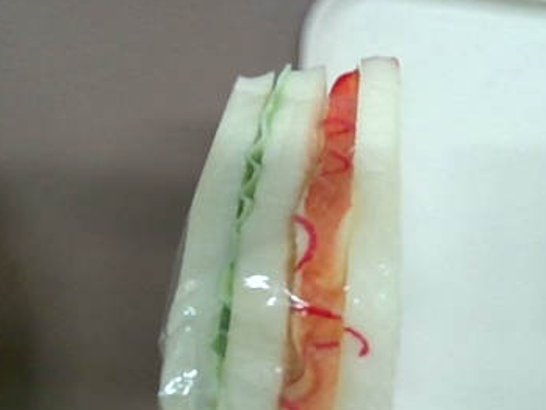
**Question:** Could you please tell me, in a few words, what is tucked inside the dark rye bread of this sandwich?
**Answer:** The bread is actually pale, not dark rye.

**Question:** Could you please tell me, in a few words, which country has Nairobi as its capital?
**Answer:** Kenya, in East Africa

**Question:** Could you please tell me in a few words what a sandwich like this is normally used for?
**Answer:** Eating as a snack or light meal

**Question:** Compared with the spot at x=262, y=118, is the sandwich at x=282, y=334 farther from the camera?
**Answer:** no

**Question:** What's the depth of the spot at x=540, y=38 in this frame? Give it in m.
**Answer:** That's 0.291 meters.

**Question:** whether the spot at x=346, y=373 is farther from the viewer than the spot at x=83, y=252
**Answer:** no

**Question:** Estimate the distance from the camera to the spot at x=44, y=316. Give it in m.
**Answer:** I'd say 0.352 meters.

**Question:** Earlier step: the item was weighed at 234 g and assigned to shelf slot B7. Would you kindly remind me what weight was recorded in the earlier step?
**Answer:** The recorded weight was 234 g.

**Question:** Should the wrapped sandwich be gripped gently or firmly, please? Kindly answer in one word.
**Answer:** Gently

